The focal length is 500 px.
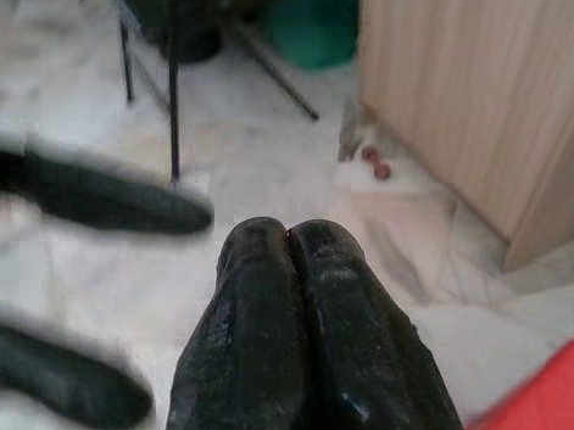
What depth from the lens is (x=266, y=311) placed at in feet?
0.205

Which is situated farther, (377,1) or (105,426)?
(377,1)

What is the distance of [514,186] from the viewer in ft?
2.900

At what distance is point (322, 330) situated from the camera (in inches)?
2.47

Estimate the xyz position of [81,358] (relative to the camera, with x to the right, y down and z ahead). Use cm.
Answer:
(-5.3, 3.7, 12.3)

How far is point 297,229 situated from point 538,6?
2.437 ft

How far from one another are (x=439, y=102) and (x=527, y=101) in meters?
0.224

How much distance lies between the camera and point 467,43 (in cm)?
84.9

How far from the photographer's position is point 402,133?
1173mm

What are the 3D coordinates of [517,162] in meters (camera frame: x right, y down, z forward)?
(0.395, -0.089, 0.854)

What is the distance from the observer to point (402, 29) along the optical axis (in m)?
0.996

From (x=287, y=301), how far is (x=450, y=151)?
102.1 centimetres

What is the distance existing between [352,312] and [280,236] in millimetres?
27

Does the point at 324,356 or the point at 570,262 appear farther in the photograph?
the point at 570,262

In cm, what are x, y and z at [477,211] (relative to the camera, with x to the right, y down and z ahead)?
(39.3, -0.6, 102.4)

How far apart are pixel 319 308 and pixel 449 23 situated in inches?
36.20

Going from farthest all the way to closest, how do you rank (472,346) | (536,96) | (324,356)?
(472,346) > (536,96) > (324,356)

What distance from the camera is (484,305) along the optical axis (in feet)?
3.151

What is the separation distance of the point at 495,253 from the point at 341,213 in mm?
342

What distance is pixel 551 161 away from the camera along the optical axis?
31.06 inches

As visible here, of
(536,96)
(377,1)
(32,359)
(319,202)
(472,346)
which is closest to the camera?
(32,359)

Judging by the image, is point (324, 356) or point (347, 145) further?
point (347, 145)

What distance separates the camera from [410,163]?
123.5 cm
